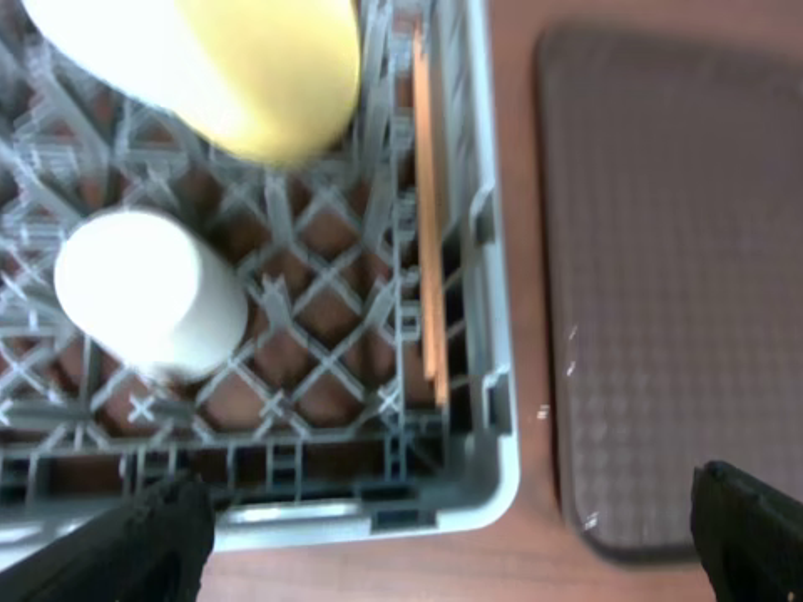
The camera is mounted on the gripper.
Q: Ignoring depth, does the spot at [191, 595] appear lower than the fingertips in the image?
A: Yes.
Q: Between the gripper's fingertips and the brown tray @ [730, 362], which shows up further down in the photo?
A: In the photo, the gripper's fingertips appear further down.
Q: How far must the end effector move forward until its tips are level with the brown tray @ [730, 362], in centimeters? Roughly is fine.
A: Roughly 27 centimeters ahead of the tips.
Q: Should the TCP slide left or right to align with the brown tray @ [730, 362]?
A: My answer: right.
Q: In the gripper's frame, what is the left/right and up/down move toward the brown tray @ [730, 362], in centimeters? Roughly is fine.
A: The gripper should go 21 centimeters to the right and 15 centimeters down.
